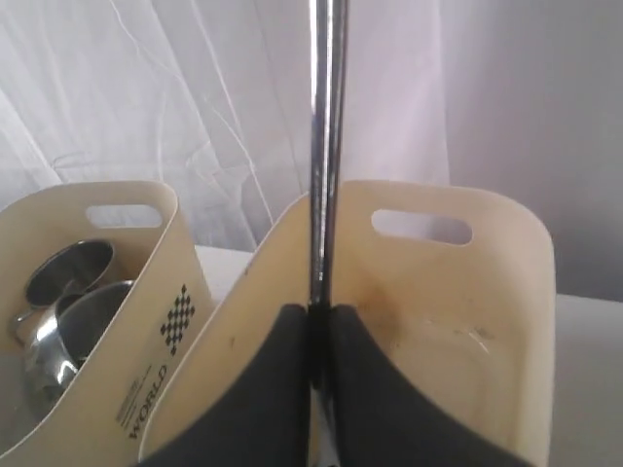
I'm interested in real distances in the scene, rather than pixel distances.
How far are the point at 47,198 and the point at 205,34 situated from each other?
199 millimetres

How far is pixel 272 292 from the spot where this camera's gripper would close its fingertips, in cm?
21.3

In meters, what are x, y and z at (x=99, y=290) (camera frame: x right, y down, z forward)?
(-0.157, 0.056, 0.360)

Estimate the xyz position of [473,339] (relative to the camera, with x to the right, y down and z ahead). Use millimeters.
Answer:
(138, 106, 409)

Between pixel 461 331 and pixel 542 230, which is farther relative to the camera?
pixel 461 331

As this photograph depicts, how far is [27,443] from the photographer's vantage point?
241 mm

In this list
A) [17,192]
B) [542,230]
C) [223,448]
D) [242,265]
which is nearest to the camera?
[223,448]

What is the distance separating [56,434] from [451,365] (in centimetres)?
28.7

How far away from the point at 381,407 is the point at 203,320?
0.38 meters

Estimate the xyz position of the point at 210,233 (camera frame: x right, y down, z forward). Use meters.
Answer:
(-0.128, 0.025, 0.618)

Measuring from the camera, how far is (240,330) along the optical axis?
0.980ft

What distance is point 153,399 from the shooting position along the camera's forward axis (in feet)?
1.13

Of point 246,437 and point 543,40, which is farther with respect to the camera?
point 543,40

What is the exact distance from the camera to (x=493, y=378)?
1.249 ft

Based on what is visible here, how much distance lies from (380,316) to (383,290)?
0.087 ft

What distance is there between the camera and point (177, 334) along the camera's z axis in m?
0.38

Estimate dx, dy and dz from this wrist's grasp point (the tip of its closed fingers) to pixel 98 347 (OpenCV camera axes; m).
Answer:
(-0.124, 0.044, 0.161)

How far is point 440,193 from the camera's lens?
1.117ft

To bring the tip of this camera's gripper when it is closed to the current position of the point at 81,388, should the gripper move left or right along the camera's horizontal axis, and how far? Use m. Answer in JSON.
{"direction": "left", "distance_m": 0.129}

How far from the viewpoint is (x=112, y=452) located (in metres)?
0.31

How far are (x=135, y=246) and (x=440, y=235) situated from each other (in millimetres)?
301

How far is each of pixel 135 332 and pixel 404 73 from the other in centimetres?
28.8

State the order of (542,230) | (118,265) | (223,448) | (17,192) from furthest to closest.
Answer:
(17,192), (118,265), (542,230), (223,448)

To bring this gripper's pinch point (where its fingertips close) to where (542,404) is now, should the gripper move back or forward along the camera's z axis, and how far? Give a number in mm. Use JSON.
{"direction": "forward", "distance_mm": 98}

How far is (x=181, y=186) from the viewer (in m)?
0.57

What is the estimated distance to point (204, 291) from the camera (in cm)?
43.7

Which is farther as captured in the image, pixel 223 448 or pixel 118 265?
pixel 118 265
